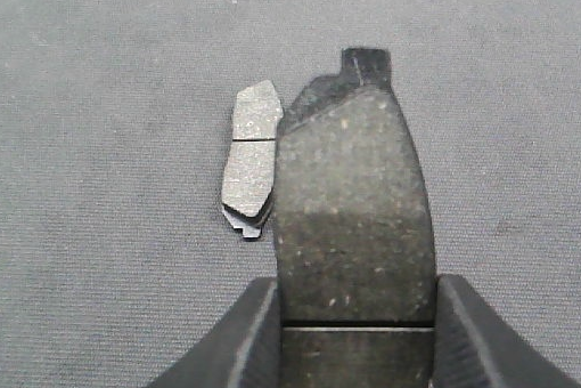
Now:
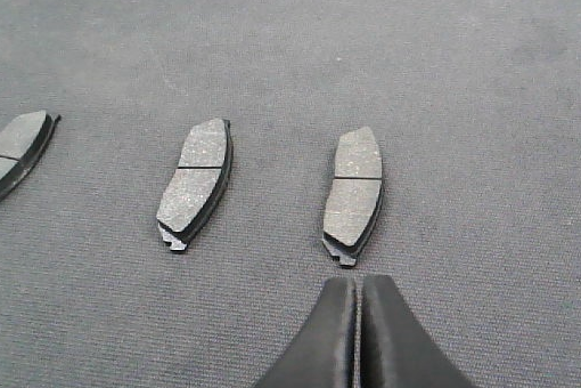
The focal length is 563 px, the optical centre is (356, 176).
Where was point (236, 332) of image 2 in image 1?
[129, 322]
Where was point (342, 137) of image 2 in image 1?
[239, 94]
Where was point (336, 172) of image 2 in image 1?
[234, 135]
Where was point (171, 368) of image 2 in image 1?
[57, 368]
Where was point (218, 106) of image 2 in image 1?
[96, 64]
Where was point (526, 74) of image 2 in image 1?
[439, 12]
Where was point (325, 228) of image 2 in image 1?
[224, 199]
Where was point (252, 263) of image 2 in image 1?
[144, 243]
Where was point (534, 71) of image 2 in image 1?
[447, 8]
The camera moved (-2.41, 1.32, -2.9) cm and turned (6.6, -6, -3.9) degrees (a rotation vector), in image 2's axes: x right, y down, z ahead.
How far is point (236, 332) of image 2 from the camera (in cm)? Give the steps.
In image 1: (129, 322)
Lens distortion: small
Without the rotation = (129, 322) rotated by (-6.6, 6, 3.9) degrees = (177, 373)
Disparity in x = 177 - 236 = -59 px
Pixels from centre = 177 - 356 = -179 px
Depth = (focal length * move right - pixels from centre * move ahead) / disparity = (563 * (-2.41) - (-179) * (-2.9)) / (-59) = (-1356.83 - 519.1) / (-59) = -1875.93 / (-59) = 31.8 cm
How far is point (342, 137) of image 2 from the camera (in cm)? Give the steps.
In image 1: (239, 94)
Lens distortion: small
Without the rotation = (239, 94) rotated by (-6.6, 6, 3.9) degrees = (304, 155)
Disparity in x = 304 - 342 = -38 px
Pixels from centre = 304 - 356 = -52 px
Depth = (focal length * move right - pixels from centre * move ahead) / disparity = (563 * (-2.41) - (-52) * (-2.9)) / (-38) = (-1356.83 - 150.8) / (-38) = -1507.63 / (-38) = 39.7 cm
